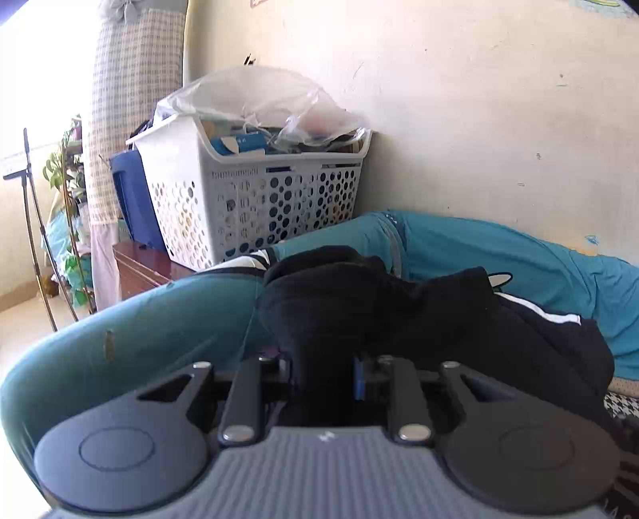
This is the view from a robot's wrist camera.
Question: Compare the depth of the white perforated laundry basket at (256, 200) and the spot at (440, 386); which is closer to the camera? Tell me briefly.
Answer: Looks like the spot at (440, 386).

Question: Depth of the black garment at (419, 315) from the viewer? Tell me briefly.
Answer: That's 19.6 cm.

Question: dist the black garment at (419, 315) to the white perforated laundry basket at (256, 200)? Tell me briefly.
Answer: About 28.4 cm, straight-line.

